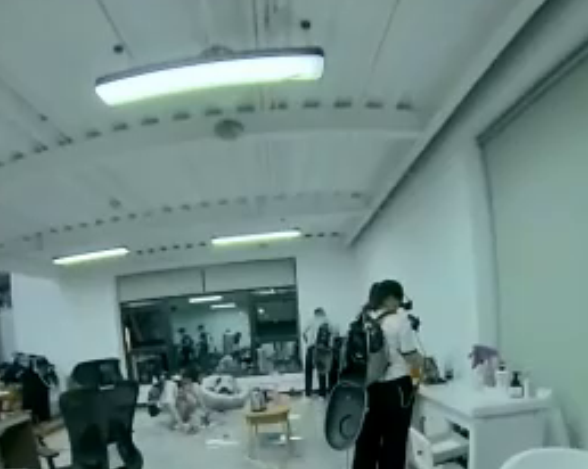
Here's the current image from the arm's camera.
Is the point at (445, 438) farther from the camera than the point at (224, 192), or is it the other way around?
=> the point at (224, 192)
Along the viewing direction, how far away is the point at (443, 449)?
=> 1.36 m
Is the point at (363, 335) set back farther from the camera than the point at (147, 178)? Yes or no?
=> no
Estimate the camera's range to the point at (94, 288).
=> 4.42 m
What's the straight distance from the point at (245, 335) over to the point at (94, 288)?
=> 2.19 m
